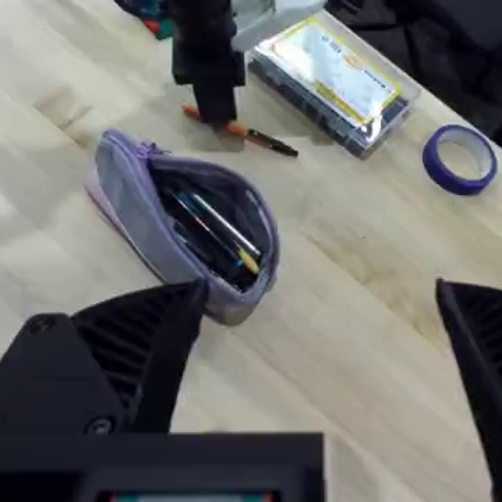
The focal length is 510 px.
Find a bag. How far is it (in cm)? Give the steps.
Position in the image: (135, 166)
Endpoints: (98, 149), (274, 282)
Apparent size = sqrt((274 - 98)^2 + (282 - 149)^2) = 221 px
Physical size: about 21.0 cm
Distance from the camera = focal length * physical size / apparent size = 510 * 21.0 / 221 = 48.5 cm
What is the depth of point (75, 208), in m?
0.517
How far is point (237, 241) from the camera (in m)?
0.500
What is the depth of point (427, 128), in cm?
69.8
